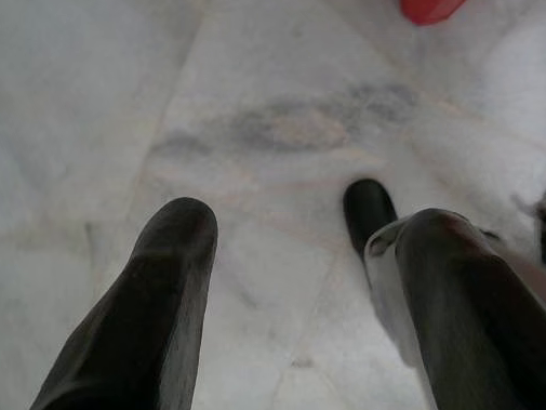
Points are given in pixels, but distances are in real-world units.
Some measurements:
What is the distance between pixel column 338, row 105 and pixel column 220, row 170, measured point to point? Roughly is fine. Answer: 19 cm
What is the distance between pixel column 414, row 313 and pixel column 42, row 27, measured point to point? Roughly is fine. Answer: 71 cm
What is the distance between pixel column 409, row 303 and pixel column 382, row 211, measured point to point? Roughly is fine. Answer: 52 cm
Which is the far one, pixel column 42, row 27 or pixel column 414, row 313? Answer: Pixel column 42, row 27
How far does the camera sit from pixel column 338, row 105? Roughly is fine. Answer: 62 cm
From the camera, how far is pixel column 277, row 22? Roughly is fine. Answer: 61 cm
Which of pixel column 220, row 170 or pixel column 409, row 303 is the shorter distance from the camera? Answer: Pixel column 409, row 303
What's the distance from my viewpoint to pixel column 382, row 211? Roughly is fine. Answer: 61 cm
